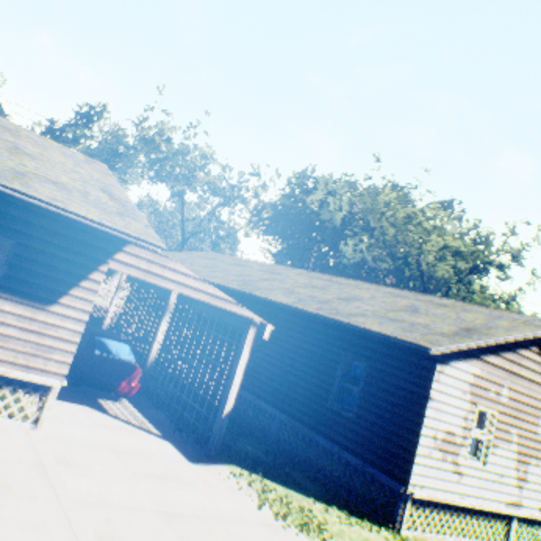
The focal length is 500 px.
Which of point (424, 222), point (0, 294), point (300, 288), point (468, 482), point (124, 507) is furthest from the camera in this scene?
point (424, 222)

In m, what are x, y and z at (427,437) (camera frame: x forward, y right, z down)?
(14.57, 3.85, 4.05)

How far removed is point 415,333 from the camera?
14485 millimetres

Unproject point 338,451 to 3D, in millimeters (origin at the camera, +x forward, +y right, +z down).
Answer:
(15919, 1764, 4938)

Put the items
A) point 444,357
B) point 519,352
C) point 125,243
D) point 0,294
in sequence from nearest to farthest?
point 0,294
point 125,243
point 444,357
point 519,352

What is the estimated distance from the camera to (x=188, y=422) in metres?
16.5

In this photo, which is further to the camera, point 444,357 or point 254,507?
point 444,357

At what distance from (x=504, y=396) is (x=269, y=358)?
23.8 feet

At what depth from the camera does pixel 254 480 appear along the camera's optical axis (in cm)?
1361

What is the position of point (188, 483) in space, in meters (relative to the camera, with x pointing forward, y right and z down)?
(11.59, -1.86, 4.44)

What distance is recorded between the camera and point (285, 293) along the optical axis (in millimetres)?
19455

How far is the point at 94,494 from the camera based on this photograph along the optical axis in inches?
363

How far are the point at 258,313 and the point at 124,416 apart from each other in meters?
7.41

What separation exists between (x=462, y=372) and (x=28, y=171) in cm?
1244

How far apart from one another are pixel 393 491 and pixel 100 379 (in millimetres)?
8310

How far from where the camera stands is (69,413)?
12.8 metres

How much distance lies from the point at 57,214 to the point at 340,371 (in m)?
10.2

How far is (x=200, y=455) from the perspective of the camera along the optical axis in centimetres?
1386

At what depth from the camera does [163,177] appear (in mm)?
55858

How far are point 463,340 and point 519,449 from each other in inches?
204

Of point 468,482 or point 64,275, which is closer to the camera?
point 64,275

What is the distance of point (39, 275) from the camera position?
10323 millimetres

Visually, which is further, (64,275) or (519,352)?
(519,352)
